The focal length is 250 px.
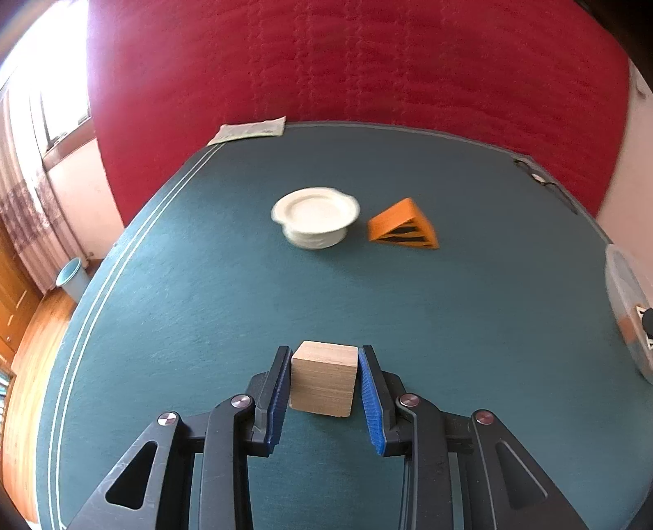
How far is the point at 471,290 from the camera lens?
0.167 metres

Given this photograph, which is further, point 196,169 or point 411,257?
point 196,169

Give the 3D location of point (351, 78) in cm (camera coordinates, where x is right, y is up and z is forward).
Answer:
(5.2, 39.5, 42.1)

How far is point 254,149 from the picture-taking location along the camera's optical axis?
1.207ft

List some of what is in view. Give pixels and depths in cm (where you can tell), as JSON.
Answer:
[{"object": "wooden cube", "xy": [323, 381], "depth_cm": 10.0}, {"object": "clear round container", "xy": [628, 311]}, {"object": "teal table", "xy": [203, 307], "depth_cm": 15.9}, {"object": "white bowl", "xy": [315, 222], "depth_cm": 18.9}, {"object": "orange wedge", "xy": [404, 226], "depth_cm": 18.8}, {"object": "paper sheet", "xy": [248, 130], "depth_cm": 43.0}]

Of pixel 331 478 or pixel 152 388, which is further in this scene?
pixel 152 388

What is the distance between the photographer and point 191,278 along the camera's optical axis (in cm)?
17.7

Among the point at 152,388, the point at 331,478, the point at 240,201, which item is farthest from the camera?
the point at 240,201

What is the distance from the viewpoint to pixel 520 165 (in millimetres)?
389

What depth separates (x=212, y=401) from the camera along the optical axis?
114 millimetres

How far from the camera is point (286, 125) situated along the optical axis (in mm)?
460

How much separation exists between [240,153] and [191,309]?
11.51 inches

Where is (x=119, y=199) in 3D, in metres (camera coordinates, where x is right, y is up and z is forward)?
(-0.658, 0.226, 0.586)

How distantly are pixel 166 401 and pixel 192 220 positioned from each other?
181 mm

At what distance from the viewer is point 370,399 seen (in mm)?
79

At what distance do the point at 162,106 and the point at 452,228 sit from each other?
660 mm

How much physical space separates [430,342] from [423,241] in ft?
0.287

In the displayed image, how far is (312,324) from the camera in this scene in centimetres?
15.0
